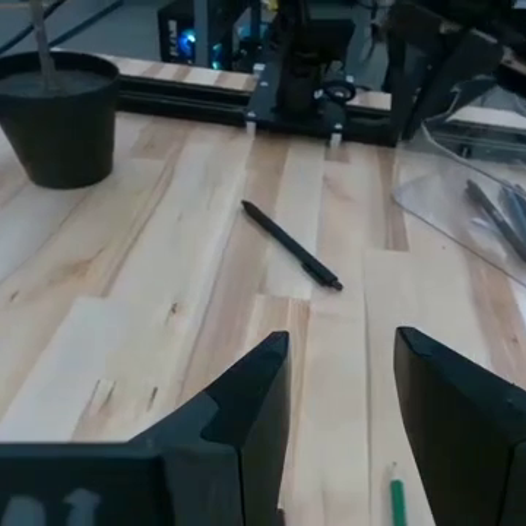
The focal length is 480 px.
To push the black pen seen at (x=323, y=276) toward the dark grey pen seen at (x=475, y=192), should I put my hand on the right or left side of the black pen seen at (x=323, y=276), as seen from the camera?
left
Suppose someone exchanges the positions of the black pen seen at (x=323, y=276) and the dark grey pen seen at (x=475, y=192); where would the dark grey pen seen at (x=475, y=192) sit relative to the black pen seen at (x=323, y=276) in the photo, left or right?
left
